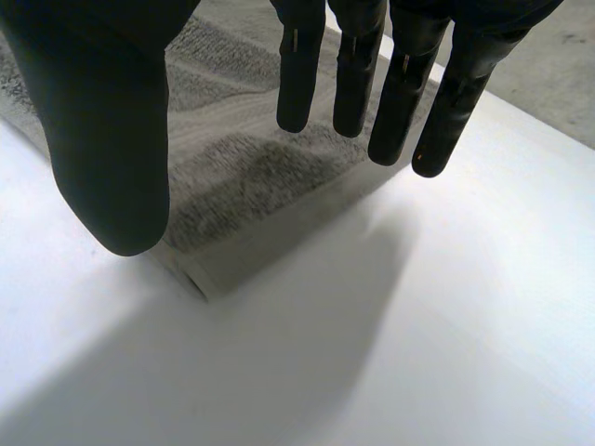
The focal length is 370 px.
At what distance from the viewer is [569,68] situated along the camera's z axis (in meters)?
0.522

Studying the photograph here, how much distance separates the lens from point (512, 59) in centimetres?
54.9

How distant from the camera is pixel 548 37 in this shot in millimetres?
518

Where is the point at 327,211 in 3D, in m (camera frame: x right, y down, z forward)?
(0.028, -0.007, 0.304)

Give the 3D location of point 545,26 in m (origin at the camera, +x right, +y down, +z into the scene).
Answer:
(0.356, -0.274, 0.514)

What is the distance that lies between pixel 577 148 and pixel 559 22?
0.177 meters

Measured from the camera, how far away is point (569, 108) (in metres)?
0.542

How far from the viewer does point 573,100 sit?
1.758 feet

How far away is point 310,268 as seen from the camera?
0.266 metres

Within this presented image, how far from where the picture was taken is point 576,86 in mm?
527

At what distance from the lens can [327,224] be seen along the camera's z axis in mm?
295

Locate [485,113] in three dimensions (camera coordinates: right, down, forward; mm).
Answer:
(269, -149, 510)

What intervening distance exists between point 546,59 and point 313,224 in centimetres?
48.8

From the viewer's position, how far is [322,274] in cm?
26.5
